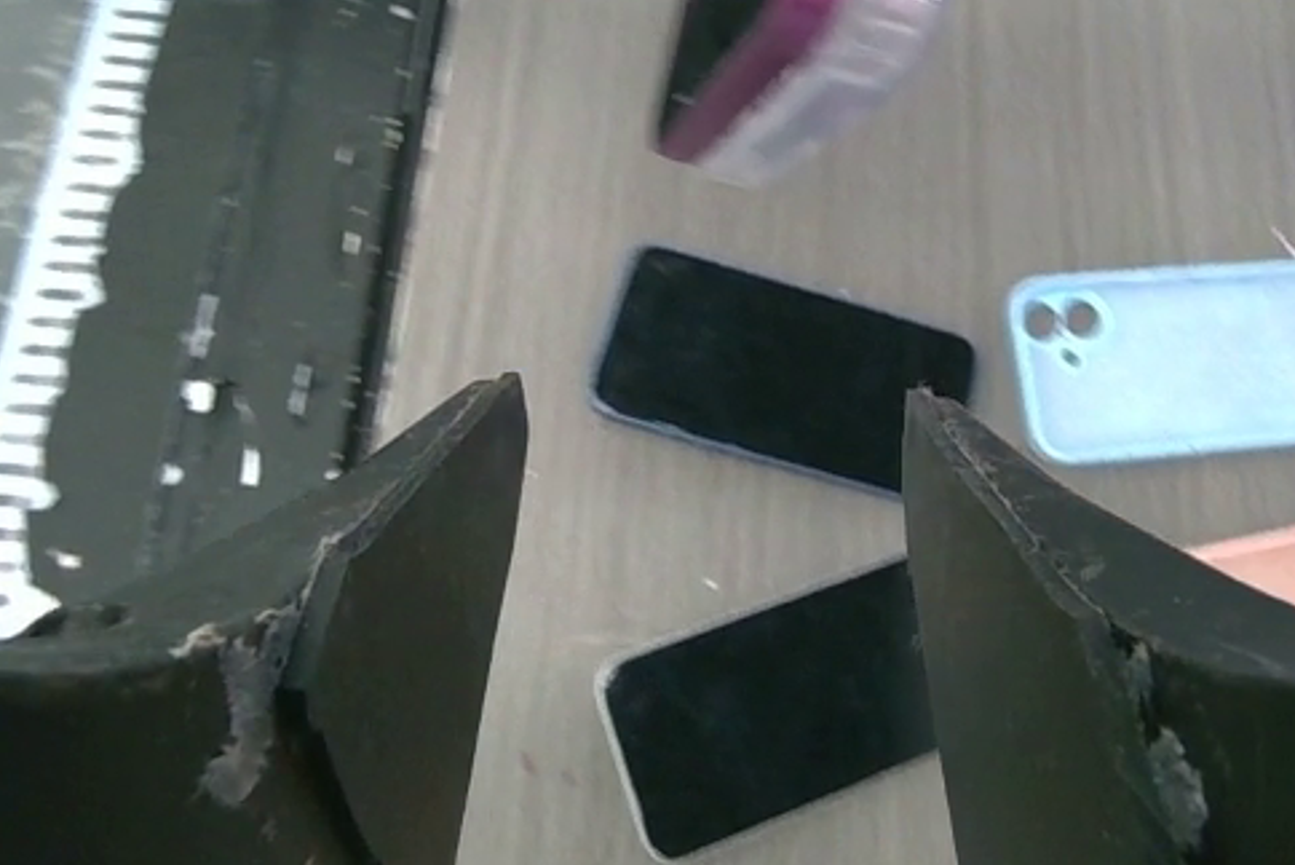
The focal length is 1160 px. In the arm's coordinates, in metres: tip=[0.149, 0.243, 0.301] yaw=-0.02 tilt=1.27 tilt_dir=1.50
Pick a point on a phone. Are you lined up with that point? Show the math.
Phone: pixel (753, 368)
Spot straight below the gripper: (607, 627)
Gap right in the picture ≈ 0.052 m
Gap up in the picture ≈ 0.096 m
Picture right, in the arm's axes = (cos(yaw), sin(yaw)) = (cos(-0.02), sin(-0.02)) = (1.000, -0.020)
Picture up, in the arm's axes = (-sin(yaw), cos(yaw)) = (0.020, 1.000)
Move = gap right · picture right + gap up · picture up = 0.052 · (1.000, -0.020) + 0.096 · (0.020, 1.000) = (0.054, 0.095) m
Target = tip + move = (0.149, 0.243) + (0.054, 0.095) = (0.203, 0.338) m
Distance to move = √(0.054² + 0.095²) = 0.109 m
Lined up (within 0.02 m)? 0.109 ≥ 0.02, so no
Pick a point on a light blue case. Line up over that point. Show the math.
Light blue case: pixel (1202, 360)
Spot straight below the gripper: (607, 627)
Gap right in the picture ≈ 0.241 m
Gap up in the picture ≈ 0.108 m
Picture right, in the arm's axes = (cos(yaw), sin(yaw)) = (cos(-0.02), sin(-0.02)) = (1.000, -0.020)
Picture up, in the arm's axes = (-sin(yaw), cos(yaw)) = (0.020, 1.000)
Move = gap right · picture right + gap up · picture up = 0.241 · (1.000, -0.020) + 0.108 · (0.020, 1.000) = (0.243, 0.103) m
Target = tip + move = (0.149, 0.243) + (0.243, 0.103) = (0.392, 0.346) m
Distance to move = √(0.243² + 0.103²) = 0.264 m
Lined up to begin with (within 0.02 m)? 0.264 ≥ 0.02, so no
